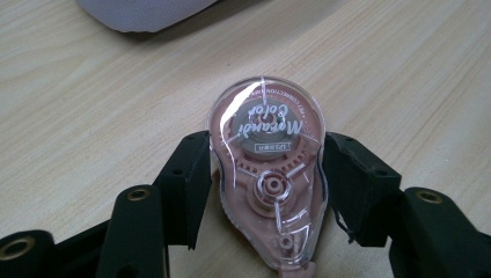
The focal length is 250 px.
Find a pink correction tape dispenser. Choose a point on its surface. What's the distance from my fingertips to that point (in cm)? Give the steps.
Where the fingertips would meet: at (267, 155), depth ≈ 11.4 cm
Pink correction tape dispenser: at (264, 118), depth ≈ 9.3 cm
Forward = object depth - fingertip depth = 9.3 - 11.4 = -2.1 cm
Right of the fingertips ≈ -0.3 cm
Down from the fingertips ≈ -1.5 cm
Straight-line distance = sqrt(forward^2 + right^2 + down^2) = sqrt((-2.1)^2 + (-0.3)^2 + (-1.5)^2) = 2.6 cm
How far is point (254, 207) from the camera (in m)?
0.08
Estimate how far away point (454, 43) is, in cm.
15.3
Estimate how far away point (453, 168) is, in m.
0.12
